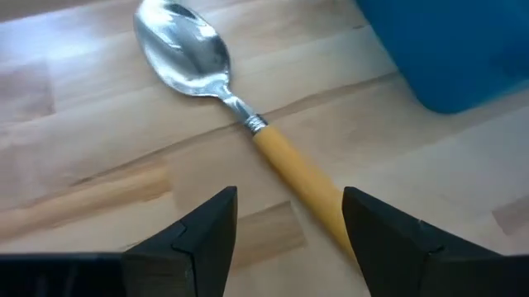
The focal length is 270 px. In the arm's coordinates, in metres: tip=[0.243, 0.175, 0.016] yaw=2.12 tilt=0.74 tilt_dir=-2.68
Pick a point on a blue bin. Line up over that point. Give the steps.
Blue bin: at (456, 40)
Going straight down, the gripper lands at: (283, 208)
Error right in the picture ≈ 0.076 m
Error up in the picture ≈ 0.069 m
Picture right, in the arm's axes = (cos(yaw), sin(yaw)) = (cos(2.12), sin(2.12)) = (-0.522, 0.853)
Picture up, in the arm's axes = (-sin(yaw), cos(yaw)) = (-0.853, -0.522)
Move = error right × picture right + error up × picture up = 0.076 × (-0.522, 0.853) + 0.069 × (-0.853, -0.522) = (-0.099, 0.029) m
New position = tip + move = (0.243, 0.175) + (-0.099, 0.029) = (0.144, 0.204) m
Distance to move = √((-0.099)² + 0.029²) = 0.103 m
Lined up before moving (within 0.02 m)? 0.103 ≥ 0.02, so no
